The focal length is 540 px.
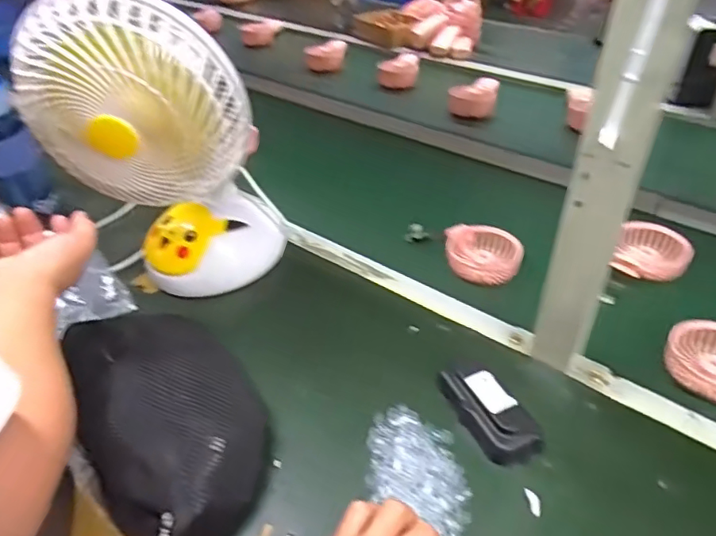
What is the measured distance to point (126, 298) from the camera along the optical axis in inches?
23.79

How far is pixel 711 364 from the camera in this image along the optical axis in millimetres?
548

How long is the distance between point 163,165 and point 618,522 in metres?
0.497

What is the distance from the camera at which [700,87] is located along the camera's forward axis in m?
1.022

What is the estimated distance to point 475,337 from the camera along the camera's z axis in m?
0.566

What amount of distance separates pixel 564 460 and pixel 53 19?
56.5cm

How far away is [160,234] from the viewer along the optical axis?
0.648 metres

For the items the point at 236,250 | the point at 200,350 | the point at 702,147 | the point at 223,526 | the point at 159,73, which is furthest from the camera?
the point at 702,147

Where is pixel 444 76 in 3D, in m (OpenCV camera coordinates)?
(0.204, -0.451, 1.278)

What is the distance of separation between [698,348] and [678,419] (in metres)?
0.102

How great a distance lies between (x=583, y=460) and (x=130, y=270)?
0.540 m

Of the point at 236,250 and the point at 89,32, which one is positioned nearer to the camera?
the point at 89,32

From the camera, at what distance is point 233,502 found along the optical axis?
41.7 cm

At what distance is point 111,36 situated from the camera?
0.446 meters

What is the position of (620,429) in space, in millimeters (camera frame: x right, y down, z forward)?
(229, 141, 474)

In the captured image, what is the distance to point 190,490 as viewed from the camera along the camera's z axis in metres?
0.398

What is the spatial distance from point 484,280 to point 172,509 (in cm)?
44.4

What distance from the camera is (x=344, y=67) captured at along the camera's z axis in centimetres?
130.8

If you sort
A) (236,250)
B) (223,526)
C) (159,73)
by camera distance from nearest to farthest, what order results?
1. (223,526)
2. (159,73)
3. (236,250)

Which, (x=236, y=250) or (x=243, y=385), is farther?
(x=236, y=250)

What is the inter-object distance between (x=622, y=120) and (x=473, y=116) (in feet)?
2.435

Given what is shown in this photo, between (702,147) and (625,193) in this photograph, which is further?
(702,147)

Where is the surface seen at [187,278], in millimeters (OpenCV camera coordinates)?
(-197, 12, 628)
